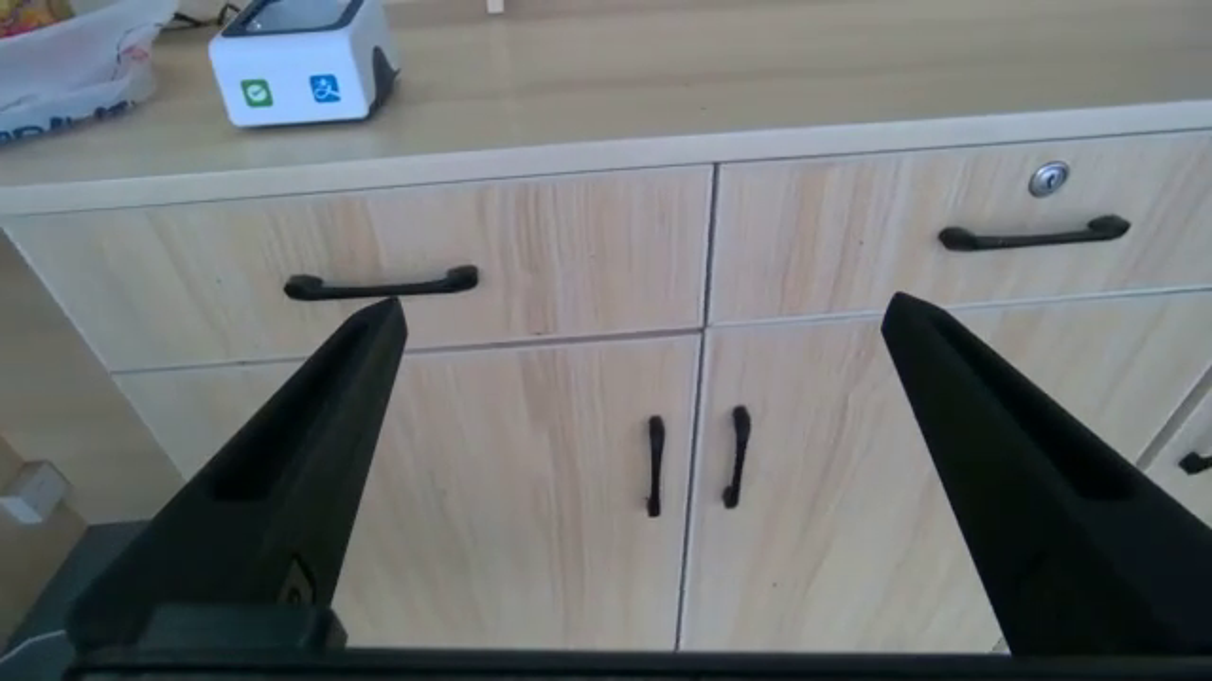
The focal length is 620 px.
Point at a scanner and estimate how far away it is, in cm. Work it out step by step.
Pixel: (300, 61)
Edge pixels: (213, 67), (396, 54)
Apparent size = √((396 − 213)² + (67 − 54)²) = 183 px
Physical size ≈ 12.6 cm
Depth = focal length × physical size / apparent size = 620 × 12.6 / 183 = 42.7 cm
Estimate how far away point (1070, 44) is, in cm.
50.6
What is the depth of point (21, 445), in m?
1.180
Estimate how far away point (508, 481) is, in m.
0.602
